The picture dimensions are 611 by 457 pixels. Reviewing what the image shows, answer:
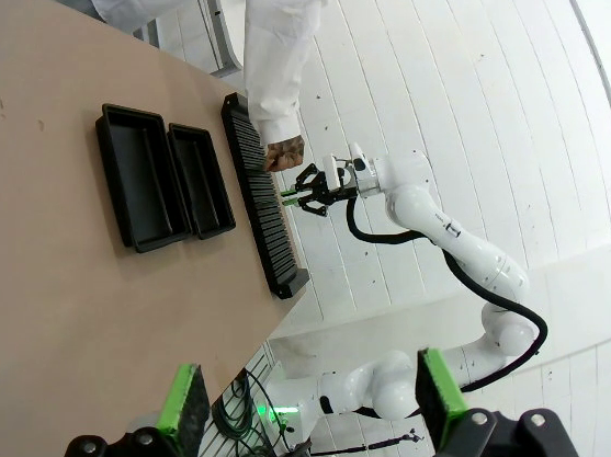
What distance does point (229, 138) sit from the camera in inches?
33.86

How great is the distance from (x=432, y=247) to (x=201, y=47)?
1.75 metres

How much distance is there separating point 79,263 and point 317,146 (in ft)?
5.88

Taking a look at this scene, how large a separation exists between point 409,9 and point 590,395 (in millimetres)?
2431

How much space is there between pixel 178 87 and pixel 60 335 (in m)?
0.51

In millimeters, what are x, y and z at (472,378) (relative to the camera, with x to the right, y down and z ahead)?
(381, 344, 808)

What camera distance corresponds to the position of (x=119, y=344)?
15.54 inches

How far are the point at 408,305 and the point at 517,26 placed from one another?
5.329 feet

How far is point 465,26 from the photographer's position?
180.2cm

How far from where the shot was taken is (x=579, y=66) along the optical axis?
1.64 m

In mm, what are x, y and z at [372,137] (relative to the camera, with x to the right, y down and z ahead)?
(343, -473, 1997)

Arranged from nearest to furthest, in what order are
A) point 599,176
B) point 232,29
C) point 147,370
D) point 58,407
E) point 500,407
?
1. point 58,407
2. point 147,370
3. point 232,29
4. point 599,176
5. point 500,407

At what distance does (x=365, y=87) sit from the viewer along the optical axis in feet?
6.50

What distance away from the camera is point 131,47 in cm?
54.6

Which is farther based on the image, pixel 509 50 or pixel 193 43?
pixel 193 43

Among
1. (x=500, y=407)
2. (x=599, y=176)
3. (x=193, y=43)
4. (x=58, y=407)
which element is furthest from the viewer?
(x=193, y=43)

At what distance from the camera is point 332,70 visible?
201.5cm

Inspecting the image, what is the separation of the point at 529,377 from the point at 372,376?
144.2 centimetres

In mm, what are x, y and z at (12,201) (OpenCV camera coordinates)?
(-275, -28, 300)

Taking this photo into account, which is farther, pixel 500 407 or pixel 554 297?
pixel 500 407

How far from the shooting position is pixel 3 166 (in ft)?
0.96

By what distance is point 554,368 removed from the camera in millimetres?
1790

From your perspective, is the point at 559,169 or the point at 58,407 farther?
the point at 559,169
